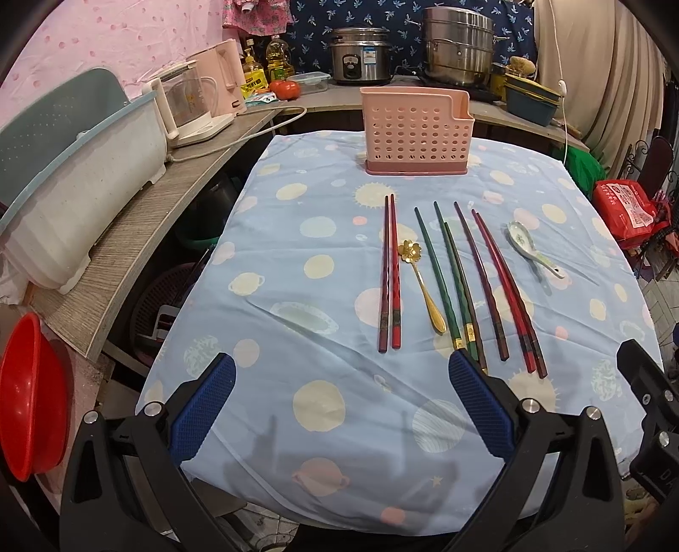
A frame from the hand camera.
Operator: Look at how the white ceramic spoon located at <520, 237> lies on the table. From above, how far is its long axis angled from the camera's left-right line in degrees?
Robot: 80
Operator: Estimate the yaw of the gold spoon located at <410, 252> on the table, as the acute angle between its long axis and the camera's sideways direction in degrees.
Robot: 77
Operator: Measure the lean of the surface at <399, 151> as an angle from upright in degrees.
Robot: 1
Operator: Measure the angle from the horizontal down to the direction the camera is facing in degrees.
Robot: 51
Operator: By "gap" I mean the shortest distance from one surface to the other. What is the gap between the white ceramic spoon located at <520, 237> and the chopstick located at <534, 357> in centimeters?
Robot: 4.4
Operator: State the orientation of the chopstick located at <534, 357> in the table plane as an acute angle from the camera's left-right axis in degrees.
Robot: 80
